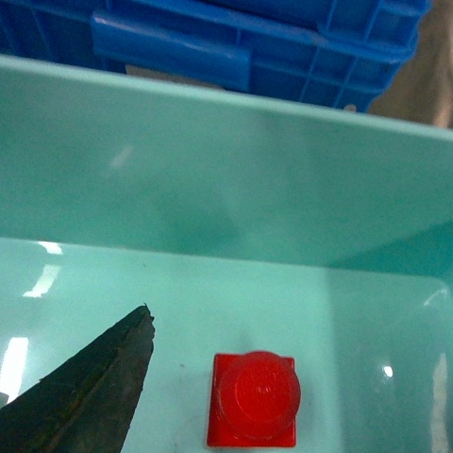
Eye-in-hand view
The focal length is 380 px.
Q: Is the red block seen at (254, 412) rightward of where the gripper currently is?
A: no
